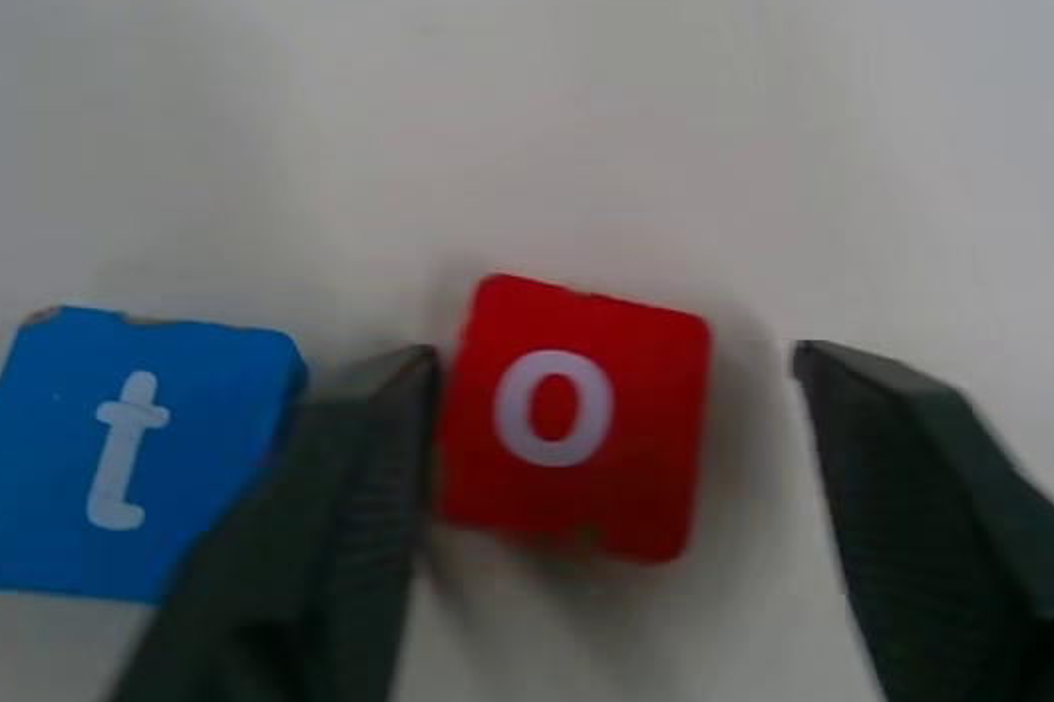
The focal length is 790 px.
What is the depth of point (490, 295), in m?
0.11
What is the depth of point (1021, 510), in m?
0.07
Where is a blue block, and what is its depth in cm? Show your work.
Pixel: (128, 428)
Edge pixels: (109, 598), (142, 322)
Size in pixels = √((142 − 109)² + (598 − 322)²) = 278 px
Actual size ≈ 3.4 cm
Distance = focal length × actual size ÷ size in pixels = 790 × 3.4 ÷ 278 = 9.7 cm
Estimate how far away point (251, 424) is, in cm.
9.7
